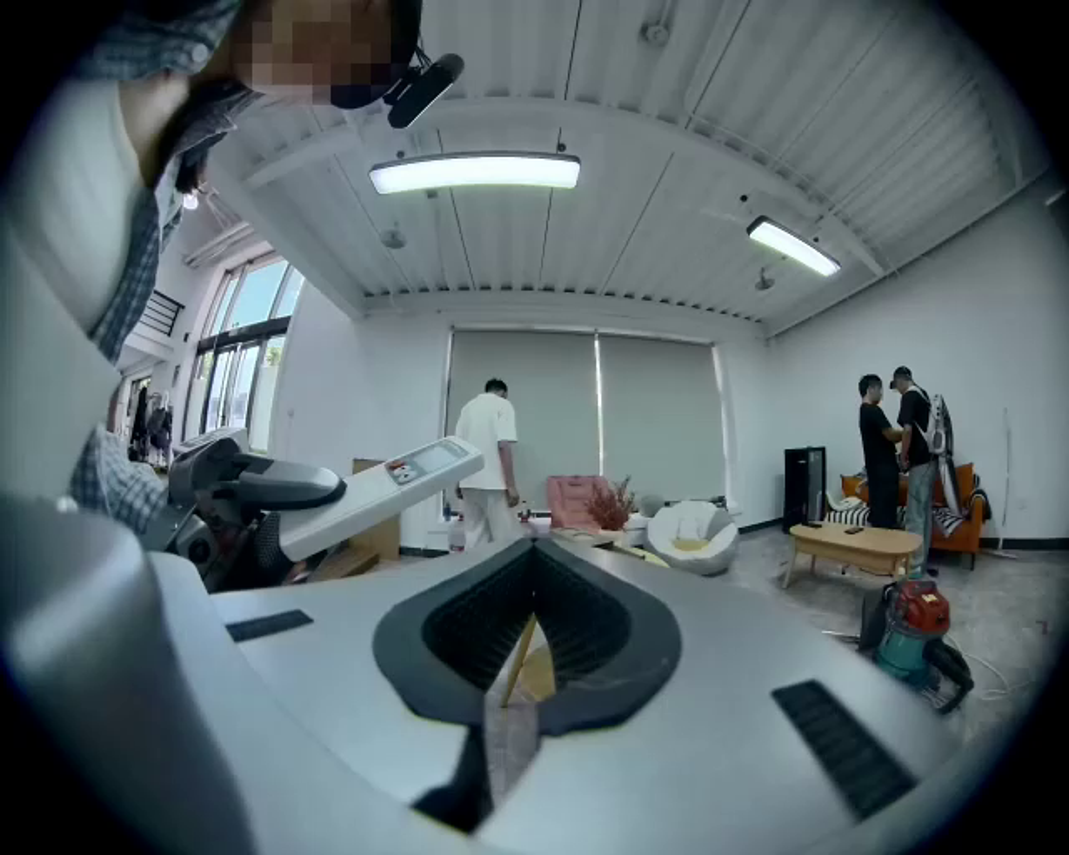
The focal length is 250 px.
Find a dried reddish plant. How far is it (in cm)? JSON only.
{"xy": [610, 508], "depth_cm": 89.9}
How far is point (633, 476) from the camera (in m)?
2.791
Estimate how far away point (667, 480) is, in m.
2.797
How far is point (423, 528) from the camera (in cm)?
237.6
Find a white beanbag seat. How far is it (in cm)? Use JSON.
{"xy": [695, 535], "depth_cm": 214.7}
